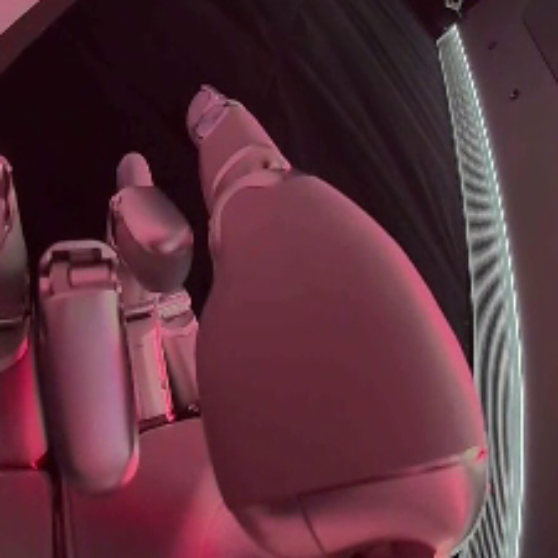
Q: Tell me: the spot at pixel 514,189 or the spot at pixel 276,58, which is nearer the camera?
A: the spot at pixel 276,58
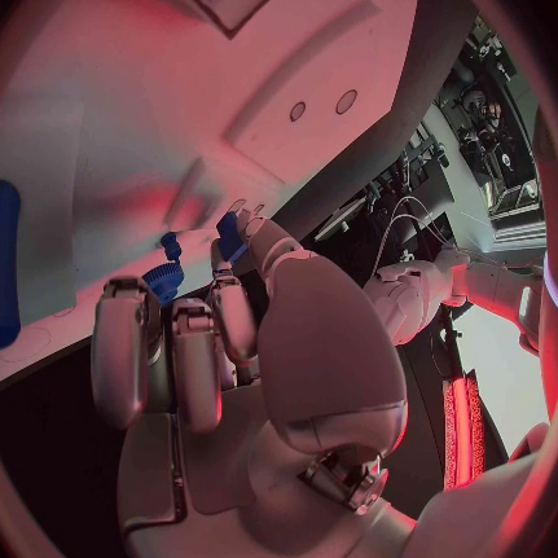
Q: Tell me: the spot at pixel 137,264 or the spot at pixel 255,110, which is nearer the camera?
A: the spot at pixel 255,110
